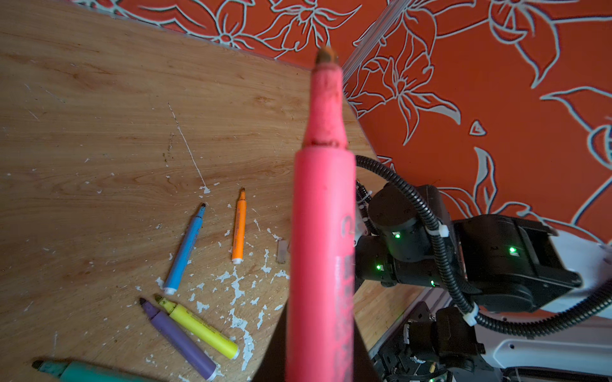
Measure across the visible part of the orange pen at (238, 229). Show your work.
Physical span ≈ 12.2 cm
Opposite edges: (236, 264), (242, 188)
Span in pixels = √((242 - 236)² + (264 - 188)²) = 76 px
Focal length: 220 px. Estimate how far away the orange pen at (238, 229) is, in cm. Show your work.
Depth = focal length × physical span / span in pixels = 220 × 12.2 / 76 = 35.3 cm
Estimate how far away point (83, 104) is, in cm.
31.7
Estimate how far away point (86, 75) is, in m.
0.337
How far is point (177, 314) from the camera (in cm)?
26.1
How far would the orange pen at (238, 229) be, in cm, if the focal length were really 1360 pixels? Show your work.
Depth = focal length × physical span / span in pixels = 1360 × 12.2 / 76 = 218.3 cm
